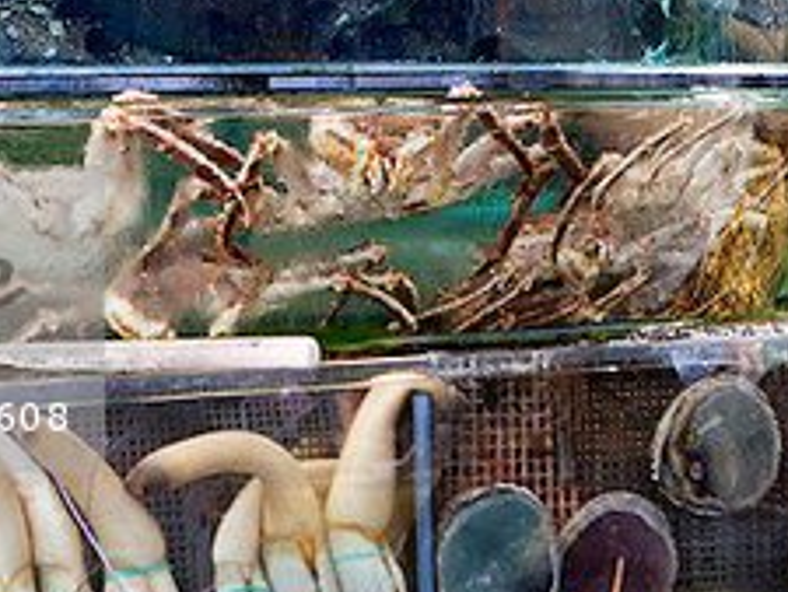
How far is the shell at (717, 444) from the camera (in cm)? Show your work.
Edge pixels: (717, 373), (717, 515)
Actual size ~ 17.4 cm
Size in the image = 515 - 373 = 142 px
Focal length ~ 2380 px
Distance = focal length * actual size / size in the image = 2380 * 17.4 / 142 = 291.6 cm
